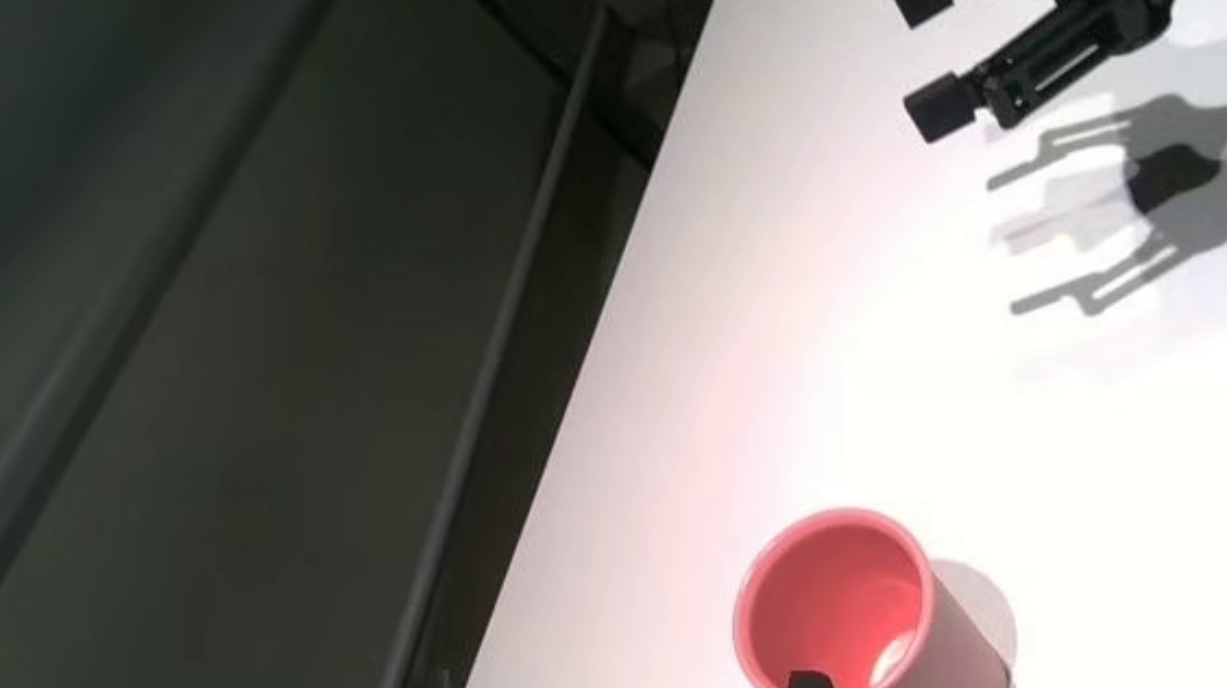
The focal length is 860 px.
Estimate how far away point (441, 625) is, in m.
1.04
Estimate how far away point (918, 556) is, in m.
0.24
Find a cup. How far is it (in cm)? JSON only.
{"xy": [846, 602], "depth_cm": 29.9}
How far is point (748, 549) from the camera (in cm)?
40.4
